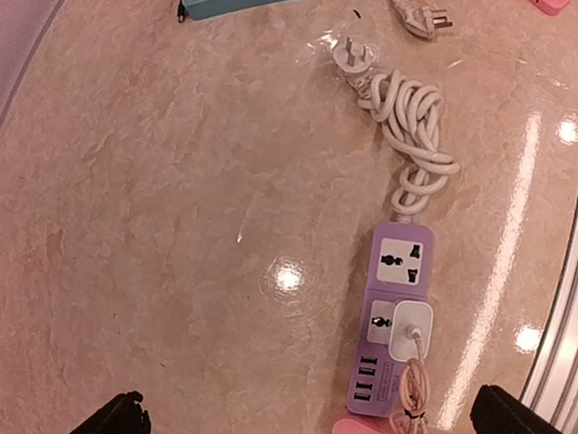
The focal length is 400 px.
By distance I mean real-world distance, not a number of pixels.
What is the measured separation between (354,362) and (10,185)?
469 millimetres

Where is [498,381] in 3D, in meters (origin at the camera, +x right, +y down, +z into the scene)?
(0.185, 0.147, 0.296)

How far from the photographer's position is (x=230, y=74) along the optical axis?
390mm

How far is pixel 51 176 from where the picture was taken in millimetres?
418

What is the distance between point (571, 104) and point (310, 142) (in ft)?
0.90

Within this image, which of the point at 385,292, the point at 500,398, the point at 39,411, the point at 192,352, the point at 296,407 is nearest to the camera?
the point at 500,398

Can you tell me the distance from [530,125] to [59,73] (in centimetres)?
56.1

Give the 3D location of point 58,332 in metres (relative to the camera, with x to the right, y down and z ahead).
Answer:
(-0.263, 0.130, 0.385)

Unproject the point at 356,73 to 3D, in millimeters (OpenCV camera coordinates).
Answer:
(58, -125, 325)

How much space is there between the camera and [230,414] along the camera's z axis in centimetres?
33.7

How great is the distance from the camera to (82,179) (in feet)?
1.33

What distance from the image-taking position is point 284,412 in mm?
328

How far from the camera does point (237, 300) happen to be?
13.87 inches

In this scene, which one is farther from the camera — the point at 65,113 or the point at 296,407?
the point at 65,113

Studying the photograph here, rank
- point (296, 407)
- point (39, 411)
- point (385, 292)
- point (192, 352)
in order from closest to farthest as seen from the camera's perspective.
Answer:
1. point (385, 292)
2. point (296, 407)
3. point (192, 352)
4. point (39, 411)

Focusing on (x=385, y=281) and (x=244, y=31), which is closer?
(x=385, y=281)

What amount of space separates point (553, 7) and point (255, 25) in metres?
0.33

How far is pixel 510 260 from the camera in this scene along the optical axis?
311 mm

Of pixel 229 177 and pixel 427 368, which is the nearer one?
pixel 427 368

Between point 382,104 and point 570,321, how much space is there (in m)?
0.26

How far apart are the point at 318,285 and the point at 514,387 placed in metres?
0.21

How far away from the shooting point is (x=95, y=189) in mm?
401

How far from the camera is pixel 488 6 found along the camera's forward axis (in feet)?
1.15
